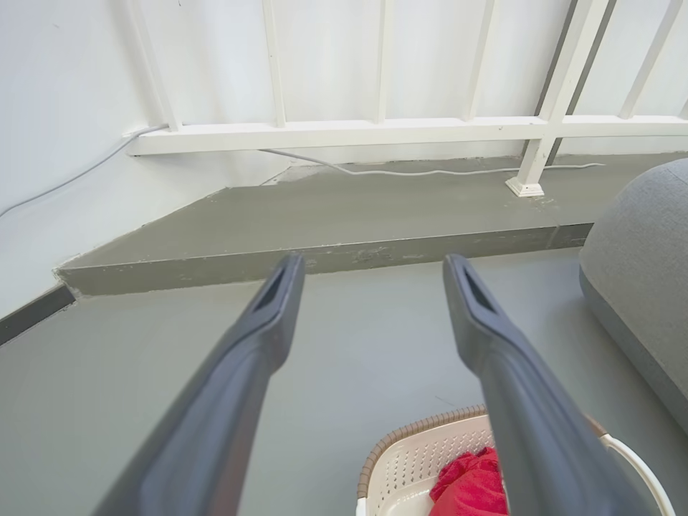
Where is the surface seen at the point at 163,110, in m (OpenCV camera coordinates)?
(-0.315, -0.257, 0.611)

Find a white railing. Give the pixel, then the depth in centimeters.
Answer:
(405, 129), 67.9 centimeters

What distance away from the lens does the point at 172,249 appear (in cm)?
67.8

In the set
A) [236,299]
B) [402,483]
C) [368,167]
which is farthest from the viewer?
[368,167]

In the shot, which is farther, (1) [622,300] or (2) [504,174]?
(2) [504,174]

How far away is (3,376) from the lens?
56.2 centimetres

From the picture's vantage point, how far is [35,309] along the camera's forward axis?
2.057 feet

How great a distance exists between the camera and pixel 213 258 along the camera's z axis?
0.665 meters

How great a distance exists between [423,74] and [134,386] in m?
0.881

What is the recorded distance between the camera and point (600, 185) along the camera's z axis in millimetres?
877

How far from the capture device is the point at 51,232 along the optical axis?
59.6 cm

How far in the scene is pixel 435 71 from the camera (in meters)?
0.837

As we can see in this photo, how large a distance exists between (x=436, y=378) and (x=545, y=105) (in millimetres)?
613

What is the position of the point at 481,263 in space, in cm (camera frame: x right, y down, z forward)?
(29.9, 1.1, 74.8)

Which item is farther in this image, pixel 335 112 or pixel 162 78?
pixel 335 112

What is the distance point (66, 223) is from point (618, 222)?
35.69 inches

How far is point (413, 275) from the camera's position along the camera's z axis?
28.68 inches

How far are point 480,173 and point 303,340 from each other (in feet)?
2.088
